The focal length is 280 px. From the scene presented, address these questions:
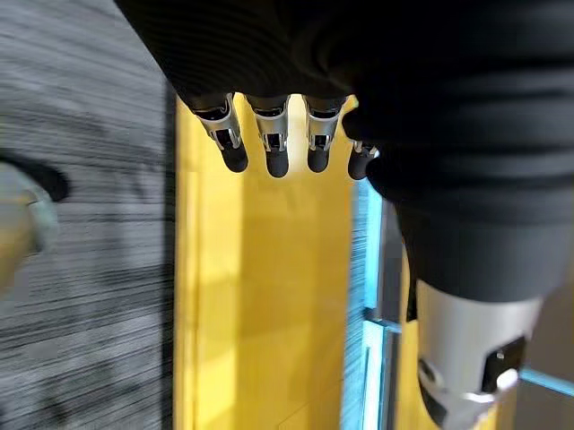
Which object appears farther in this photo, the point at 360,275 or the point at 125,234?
the point at 360,275

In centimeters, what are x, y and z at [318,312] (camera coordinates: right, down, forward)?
(6.4, 20.3, 70.1)

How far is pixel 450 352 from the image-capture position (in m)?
0.06

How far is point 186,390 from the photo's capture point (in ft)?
1.44

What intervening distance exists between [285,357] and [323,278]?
0.20 metres

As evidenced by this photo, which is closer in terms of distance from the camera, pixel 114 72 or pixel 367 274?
pixel 114 72

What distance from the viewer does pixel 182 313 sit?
0.45 m

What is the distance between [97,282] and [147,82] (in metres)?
0.41

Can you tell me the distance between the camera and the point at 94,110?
52.1 centimetres

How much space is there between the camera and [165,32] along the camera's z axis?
7.1 centimetres

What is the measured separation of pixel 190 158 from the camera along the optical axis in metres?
0.45

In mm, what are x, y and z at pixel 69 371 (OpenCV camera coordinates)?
(-414, 260, 519)

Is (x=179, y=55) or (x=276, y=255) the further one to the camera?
(x=276, y=255)

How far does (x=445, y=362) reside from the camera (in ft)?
0.21

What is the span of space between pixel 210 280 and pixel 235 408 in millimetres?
251

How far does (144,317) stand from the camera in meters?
0.61

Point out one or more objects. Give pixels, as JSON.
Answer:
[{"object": "shelf", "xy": [268, 295]}]

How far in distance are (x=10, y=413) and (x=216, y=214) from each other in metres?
0.48
